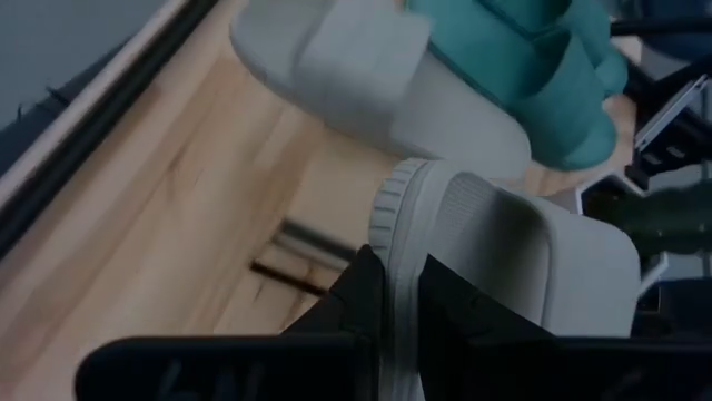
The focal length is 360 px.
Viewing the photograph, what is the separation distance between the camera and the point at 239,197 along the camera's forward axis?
386mm

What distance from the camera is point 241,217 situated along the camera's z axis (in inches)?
15.04

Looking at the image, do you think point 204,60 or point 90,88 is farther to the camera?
point 204,60

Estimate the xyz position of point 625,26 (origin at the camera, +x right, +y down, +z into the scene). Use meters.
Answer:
(0.485, -0.322, 0.647)

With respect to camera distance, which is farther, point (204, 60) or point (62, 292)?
point (204, 60)

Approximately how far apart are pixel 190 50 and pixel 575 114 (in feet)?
1.33

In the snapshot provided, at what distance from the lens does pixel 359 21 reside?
25.7 centimetres

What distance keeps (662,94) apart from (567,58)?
57.2 cm

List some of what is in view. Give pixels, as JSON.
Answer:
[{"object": "slide", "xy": [502, 245]}]

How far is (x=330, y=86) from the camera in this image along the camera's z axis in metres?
0.25

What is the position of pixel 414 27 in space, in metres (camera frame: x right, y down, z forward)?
(0.041, -0.128, 0.261)

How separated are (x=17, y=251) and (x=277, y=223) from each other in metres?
0.22

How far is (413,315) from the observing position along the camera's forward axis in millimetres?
87

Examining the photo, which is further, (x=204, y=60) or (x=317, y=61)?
(x=204, y=60)

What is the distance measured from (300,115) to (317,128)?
0.084ft

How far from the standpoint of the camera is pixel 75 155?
32.8 cm

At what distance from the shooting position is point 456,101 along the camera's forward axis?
30.5 centimetres

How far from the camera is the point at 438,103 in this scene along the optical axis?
0.30 meters
